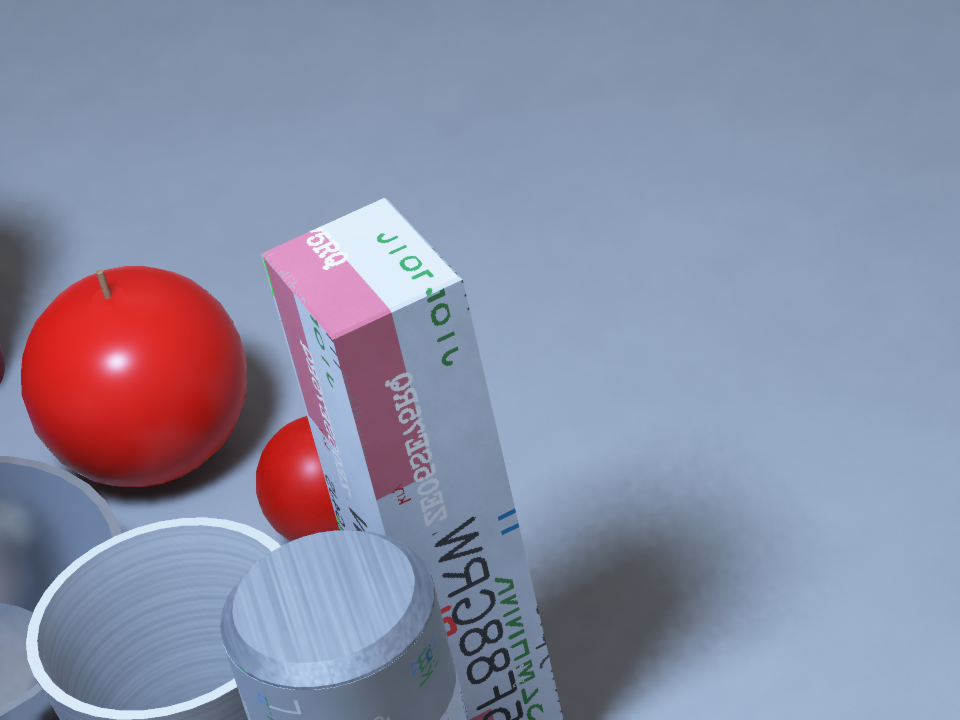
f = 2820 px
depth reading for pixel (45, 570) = 88.7 cm
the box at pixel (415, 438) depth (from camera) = 71.7 cm
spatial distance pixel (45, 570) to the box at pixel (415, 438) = 21.3 cm
